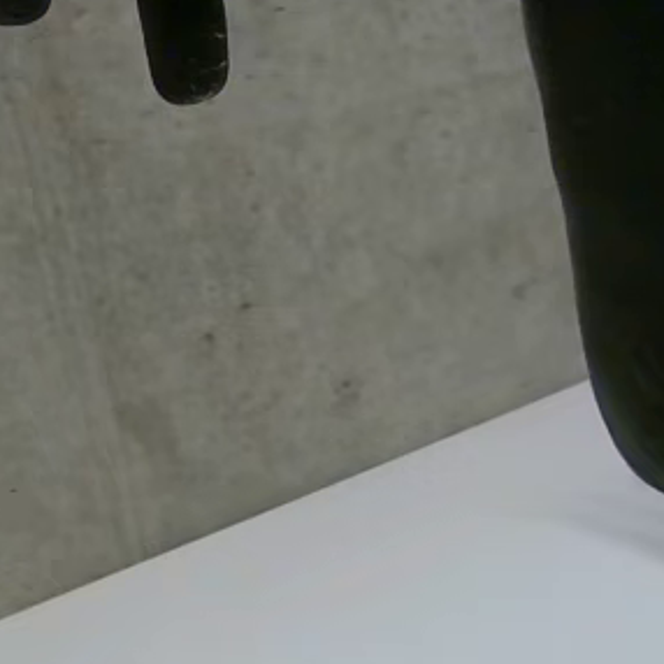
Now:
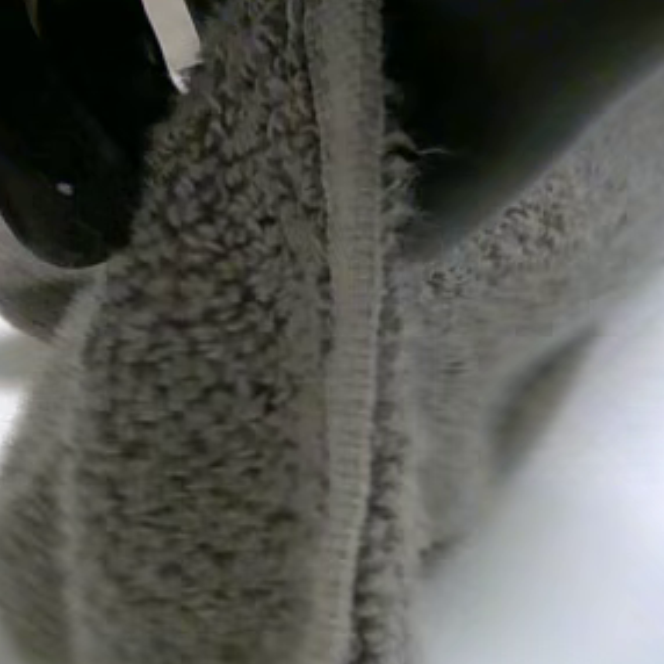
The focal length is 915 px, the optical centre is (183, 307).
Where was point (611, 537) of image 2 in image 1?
out of view
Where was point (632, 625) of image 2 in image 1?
out of view
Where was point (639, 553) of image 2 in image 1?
out of view
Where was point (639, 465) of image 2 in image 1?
out of view
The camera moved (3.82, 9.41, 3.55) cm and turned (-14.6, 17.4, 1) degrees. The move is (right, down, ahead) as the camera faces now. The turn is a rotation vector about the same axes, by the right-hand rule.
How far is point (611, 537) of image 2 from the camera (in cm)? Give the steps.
Same point in image 1: out of view, so can't triangulate
Depth by eye ≈ 33.5 cm
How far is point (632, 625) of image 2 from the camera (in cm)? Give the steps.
Same point in image 1: out of view, so can't triangulate
Depth by eye ≈ 30.4 cm
